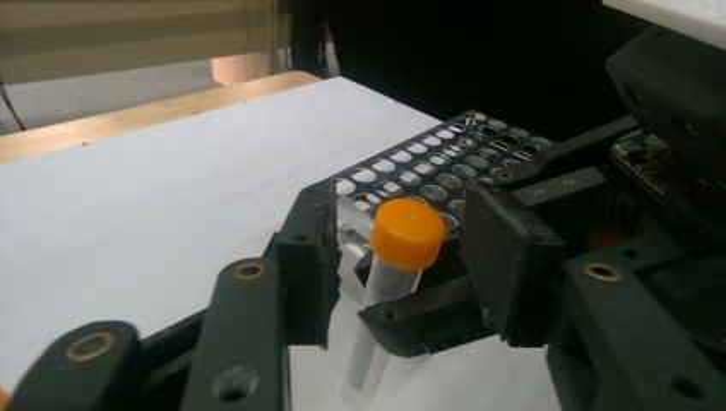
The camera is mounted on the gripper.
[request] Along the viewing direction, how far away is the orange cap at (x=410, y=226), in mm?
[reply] 104 mm
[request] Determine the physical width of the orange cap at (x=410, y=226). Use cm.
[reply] 2.0 cm
